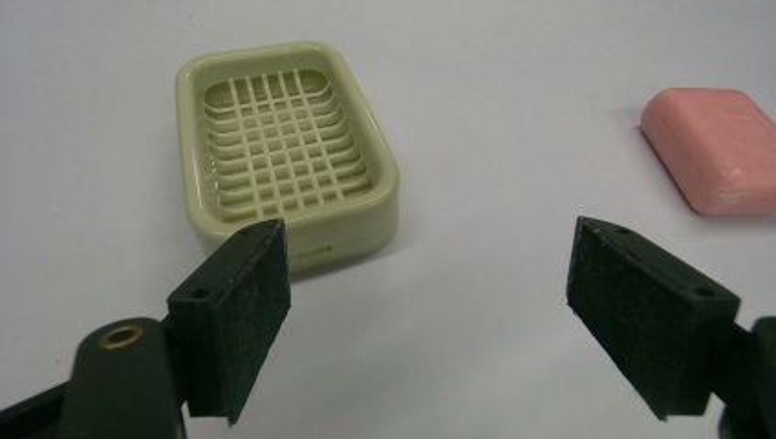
The range from the camera to the pink embossed soap bar @ (709, 132) is 0.202 m.
The real width of the pale green plastic soap dish @ (286, 158) is roughly 0.083 m.
The z-distance from the camera to the pale green plastic soap dish @ (286, 158) is 0.187 m.
